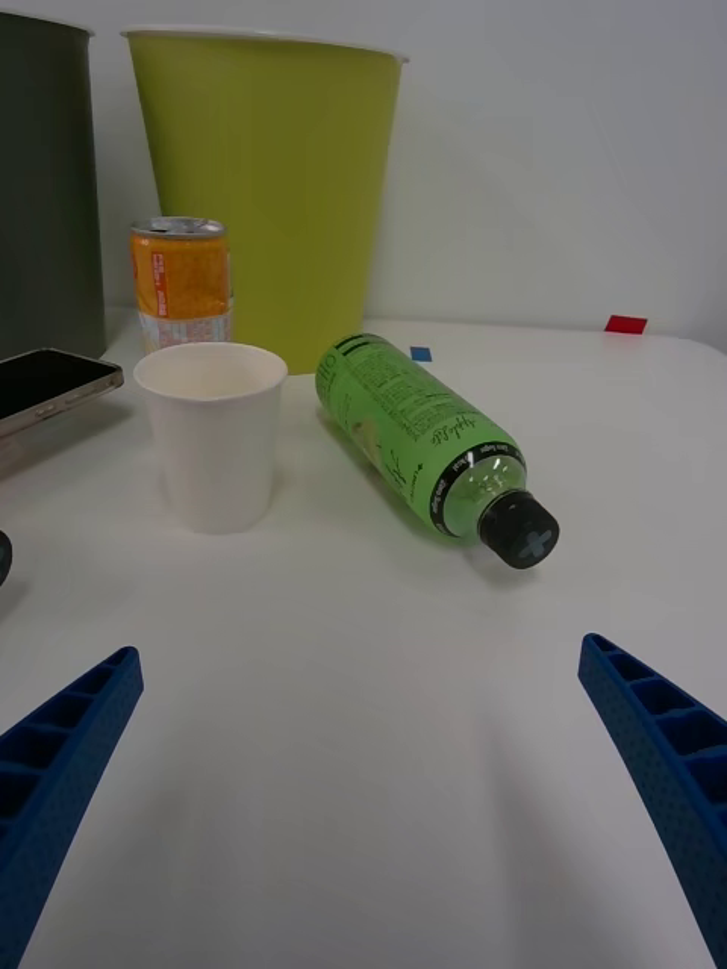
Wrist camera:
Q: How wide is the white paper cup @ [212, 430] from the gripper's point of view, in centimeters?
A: 6.3
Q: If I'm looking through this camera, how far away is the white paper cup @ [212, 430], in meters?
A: 0.268
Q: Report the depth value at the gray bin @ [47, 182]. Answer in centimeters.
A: 39.9
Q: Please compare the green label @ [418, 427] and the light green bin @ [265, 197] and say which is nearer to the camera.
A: green label
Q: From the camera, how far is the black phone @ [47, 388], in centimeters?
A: 35.2
